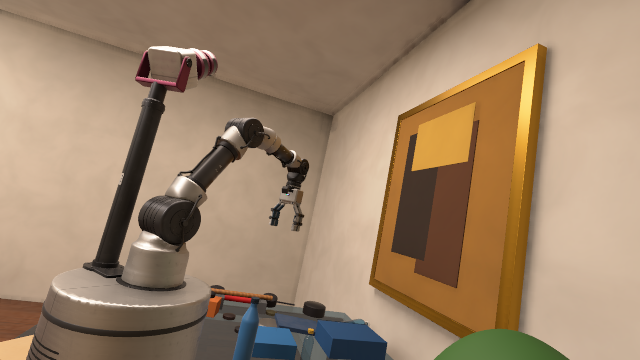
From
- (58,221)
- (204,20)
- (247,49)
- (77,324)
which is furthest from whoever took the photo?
(58,221)

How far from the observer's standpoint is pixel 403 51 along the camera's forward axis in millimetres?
2287

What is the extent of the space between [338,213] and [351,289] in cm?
83.2

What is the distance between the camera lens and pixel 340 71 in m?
2.778

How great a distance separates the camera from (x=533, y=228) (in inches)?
40.88

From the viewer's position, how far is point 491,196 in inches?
46.65

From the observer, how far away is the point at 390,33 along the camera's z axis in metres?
2.115

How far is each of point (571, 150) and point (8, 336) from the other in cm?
370.8

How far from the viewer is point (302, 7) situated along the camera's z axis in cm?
203.9

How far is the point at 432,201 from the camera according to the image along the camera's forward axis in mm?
1516

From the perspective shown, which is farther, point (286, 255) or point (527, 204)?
point (286, 255)

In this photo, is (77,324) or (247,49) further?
(247,49)

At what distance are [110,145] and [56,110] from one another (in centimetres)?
60.6

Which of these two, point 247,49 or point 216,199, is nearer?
point 247,49

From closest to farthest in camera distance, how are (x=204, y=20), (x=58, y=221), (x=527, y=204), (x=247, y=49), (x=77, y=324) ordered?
1. (x=77, y=324)
2. (x=527, y=204)
3. (x=204, y=20)
4. (x=247, y=49)
5. (x=58, y=221)

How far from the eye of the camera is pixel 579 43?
104.1 cm

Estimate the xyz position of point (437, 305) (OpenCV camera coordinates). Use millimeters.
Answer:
(537, 574, 1320)

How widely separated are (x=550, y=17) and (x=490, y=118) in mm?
441

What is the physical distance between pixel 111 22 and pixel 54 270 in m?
2.520

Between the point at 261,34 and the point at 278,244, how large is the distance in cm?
234.0

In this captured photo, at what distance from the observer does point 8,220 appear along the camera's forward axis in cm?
283.8

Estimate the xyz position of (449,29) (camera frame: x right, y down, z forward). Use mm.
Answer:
(821, -955, 1831)

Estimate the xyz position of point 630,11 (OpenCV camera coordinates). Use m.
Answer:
(0.983, -0.533, 0.914)
